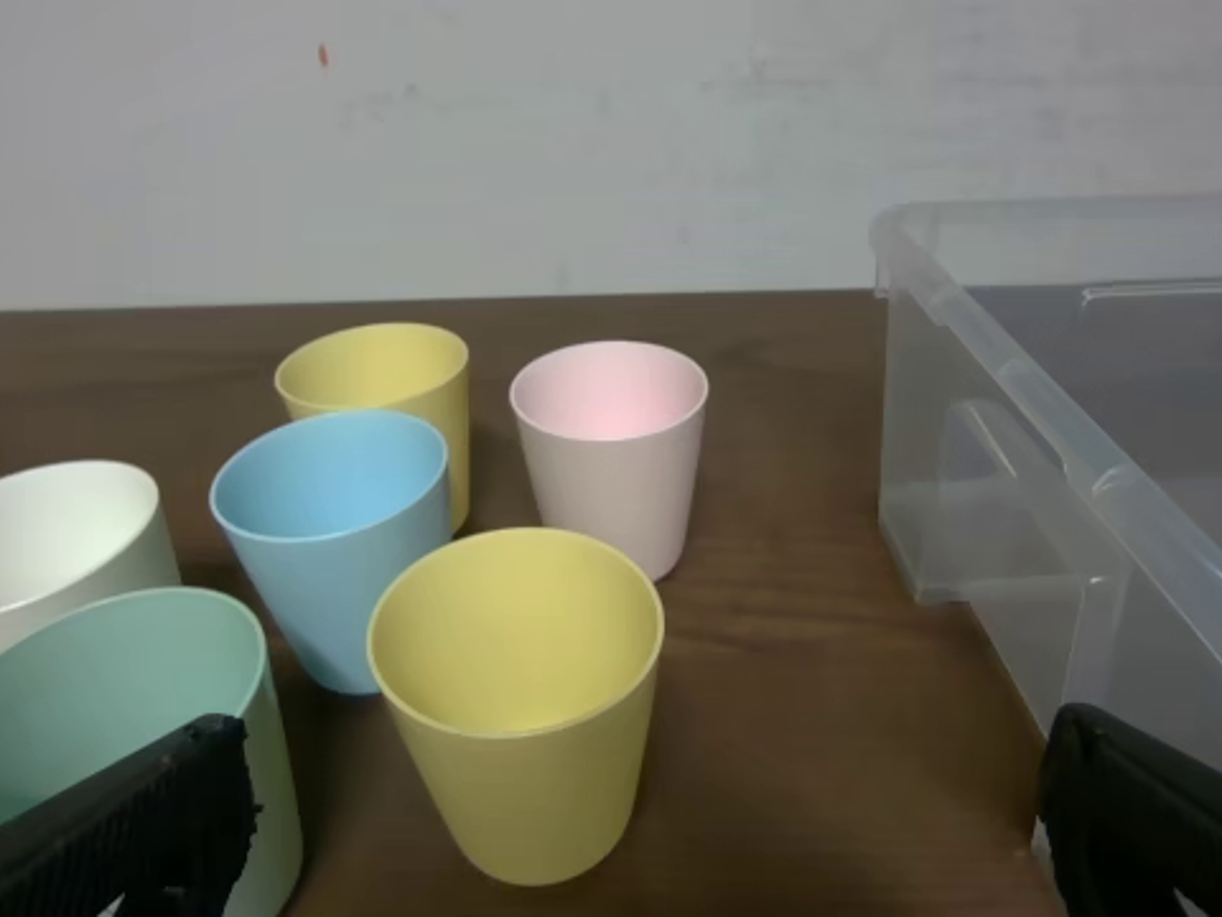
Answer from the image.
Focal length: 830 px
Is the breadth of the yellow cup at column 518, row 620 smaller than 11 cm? yep
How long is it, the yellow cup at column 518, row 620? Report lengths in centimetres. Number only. 9.7
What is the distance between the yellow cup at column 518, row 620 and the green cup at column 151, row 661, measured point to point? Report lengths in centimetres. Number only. 10.4
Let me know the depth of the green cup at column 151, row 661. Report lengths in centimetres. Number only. 23.2
